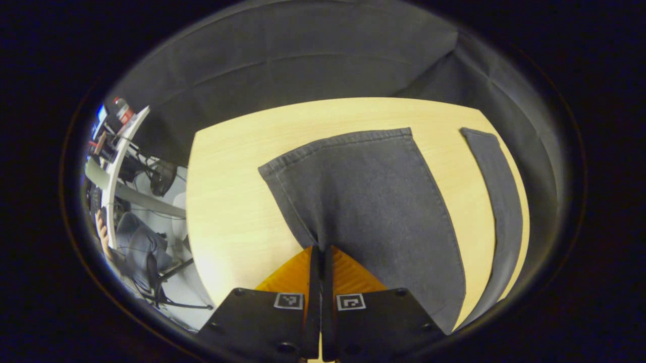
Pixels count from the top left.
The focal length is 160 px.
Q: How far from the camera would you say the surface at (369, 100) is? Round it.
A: about 28 cm
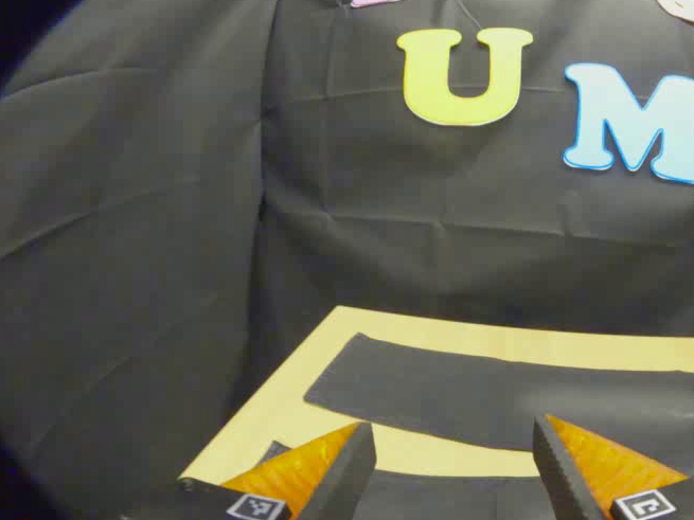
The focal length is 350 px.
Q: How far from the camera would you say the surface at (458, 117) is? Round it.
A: about 72 cm
